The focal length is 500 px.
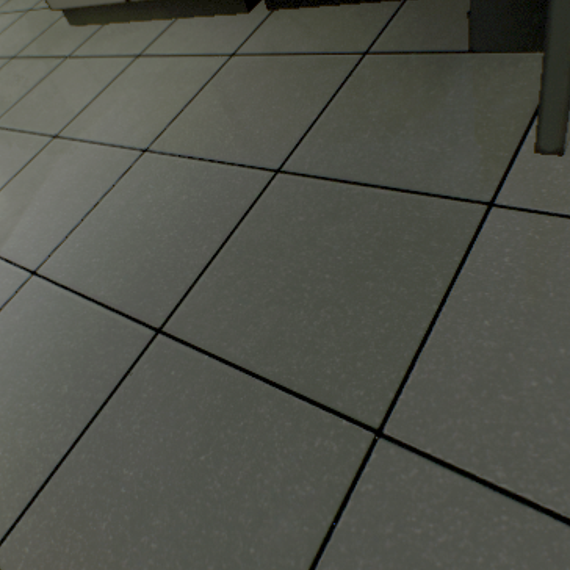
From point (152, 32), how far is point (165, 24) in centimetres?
6

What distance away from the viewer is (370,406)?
82 centimetres

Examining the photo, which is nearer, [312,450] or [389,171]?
[312,450]

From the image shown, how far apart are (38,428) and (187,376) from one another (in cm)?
33

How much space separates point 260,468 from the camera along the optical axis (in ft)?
2.65

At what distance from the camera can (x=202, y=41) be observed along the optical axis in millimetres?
1859

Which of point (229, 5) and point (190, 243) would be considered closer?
point (190, 243)

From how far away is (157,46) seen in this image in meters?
1.97

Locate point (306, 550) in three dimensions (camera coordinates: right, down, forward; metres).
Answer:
(0.03, 0.37, 0.72)

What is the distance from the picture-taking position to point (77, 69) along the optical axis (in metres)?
2.09

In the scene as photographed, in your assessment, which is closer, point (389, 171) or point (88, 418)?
point (88, 418)

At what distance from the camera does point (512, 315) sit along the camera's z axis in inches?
33.5

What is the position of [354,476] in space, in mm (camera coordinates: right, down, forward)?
(99, 284, 763)

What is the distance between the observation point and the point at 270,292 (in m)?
1.02

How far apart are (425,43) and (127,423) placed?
1.24 metres

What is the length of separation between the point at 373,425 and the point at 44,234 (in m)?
1.09

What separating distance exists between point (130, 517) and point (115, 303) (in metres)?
0.49

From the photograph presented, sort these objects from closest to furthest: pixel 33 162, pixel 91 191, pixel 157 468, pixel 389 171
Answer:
pixel 157 468
pixel 389 171
pixel 91 191
pixel 33 162

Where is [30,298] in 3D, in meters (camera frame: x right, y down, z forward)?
(-0.66, 0.03, 1.24)

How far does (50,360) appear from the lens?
42.6 inches

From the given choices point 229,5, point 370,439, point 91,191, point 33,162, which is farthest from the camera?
point 229,5

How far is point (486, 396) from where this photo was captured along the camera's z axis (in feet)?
2.57

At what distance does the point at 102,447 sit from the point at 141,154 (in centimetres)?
93
